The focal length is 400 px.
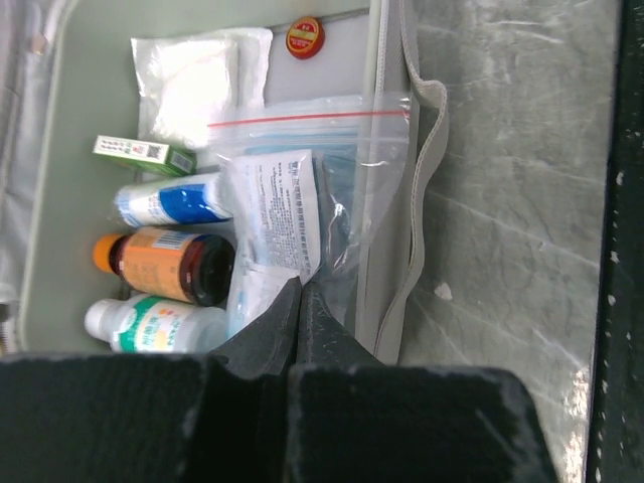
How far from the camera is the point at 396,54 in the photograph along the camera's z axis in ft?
0.553

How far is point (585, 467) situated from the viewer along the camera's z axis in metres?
0.186

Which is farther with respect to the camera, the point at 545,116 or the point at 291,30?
the point at 291,30

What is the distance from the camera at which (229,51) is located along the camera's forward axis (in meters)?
0.265

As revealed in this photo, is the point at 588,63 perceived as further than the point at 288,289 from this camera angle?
Yes

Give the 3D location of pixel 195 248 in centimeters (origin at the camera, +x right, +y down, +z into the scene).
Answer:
(-7.5, 0.2, 23.5)

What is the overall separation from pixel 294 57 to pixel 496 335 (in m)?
0.211

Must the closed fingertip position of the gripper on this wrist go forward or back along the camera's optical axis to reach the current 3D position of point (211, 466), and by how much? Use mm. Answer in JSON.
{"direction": "back", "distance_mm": 111}

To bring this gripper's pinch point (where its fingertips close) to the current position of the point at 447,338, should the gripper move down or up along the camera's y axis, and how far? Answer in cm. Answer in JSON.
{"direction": "down", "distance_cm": 3.4}

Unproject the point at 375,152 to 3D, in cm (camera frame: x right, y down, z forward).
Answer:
(2.2, -3.6, 15.6)

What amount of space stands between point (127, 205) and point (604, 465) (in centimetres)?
30.7

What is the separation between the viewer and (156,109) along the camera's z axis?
28.6 centimetres

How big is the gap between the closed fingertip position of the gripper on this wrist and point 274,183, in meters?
0.043

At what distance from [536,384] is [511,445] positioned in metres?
0.200

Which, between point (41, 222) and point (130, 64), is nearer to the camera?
point (41, 222)

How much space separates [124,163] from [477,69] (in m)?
0.239

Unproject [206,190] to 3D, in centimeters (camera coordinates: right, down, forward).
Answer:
(-7.1, -3.3, 24.5)

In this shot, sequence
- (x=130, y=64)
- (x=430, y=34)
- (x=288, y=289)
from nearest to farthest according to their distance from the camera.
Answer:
(x=288, y=289)
(x=430, y=34)
(x=130, y=64)

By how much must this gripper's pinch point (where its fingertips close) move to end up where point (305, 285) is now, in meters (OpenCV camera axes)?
(0.000, -0.003, -0.009)

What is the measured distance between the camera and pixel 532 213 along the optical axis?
205 mm

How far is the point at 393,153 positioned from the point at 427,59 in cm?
10.9

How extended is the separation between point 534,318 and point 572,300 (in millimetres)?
19

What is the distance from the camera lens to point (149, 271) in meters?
0.242

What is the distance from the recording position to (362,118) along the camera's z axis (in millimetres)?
155

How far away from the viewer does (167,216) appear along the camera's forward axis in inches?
10.26

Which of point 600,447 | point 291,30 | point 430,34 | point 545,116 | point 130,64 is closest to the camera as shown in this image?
point 600,447

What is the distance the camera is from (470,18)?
0.743 ft
